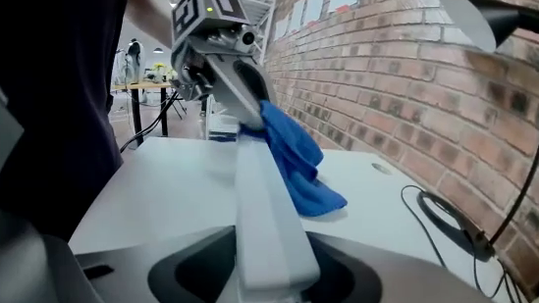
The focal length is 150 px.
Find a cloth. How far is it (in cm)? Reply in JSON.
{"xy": [295, 163], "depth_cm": 16.0}
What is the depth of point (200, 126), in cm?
238.9
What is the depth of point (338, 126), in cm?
59.2
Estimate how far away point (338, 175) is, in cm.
25.2
